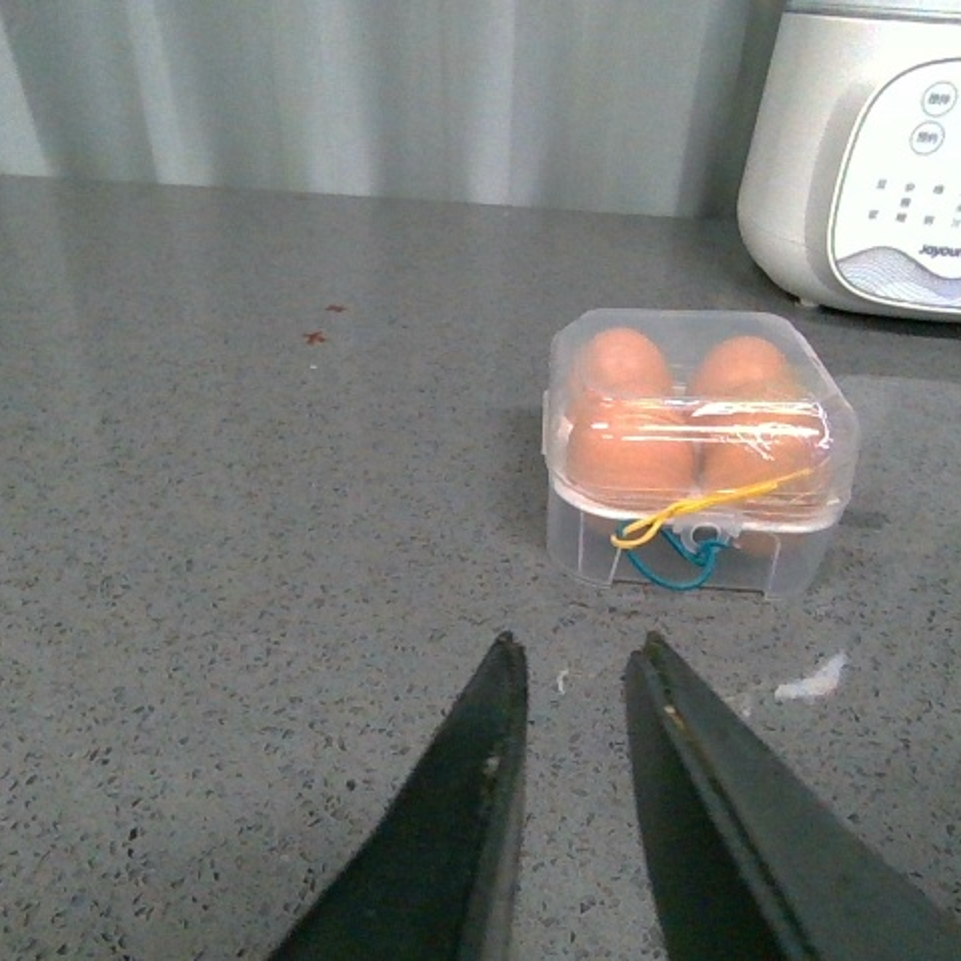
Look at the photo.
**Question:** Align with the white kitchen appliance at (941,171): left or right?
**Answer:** Right.

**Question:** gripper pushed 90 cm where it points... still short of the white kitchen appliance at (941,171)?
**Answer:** No.

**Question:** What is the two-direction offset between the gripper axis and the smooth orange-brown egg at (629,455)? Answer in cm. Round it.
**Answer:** 3 cm right, then 5 cm down.

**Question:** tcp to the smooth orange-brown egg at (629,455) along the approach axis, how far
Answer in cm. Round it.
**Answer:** ~14 cm.

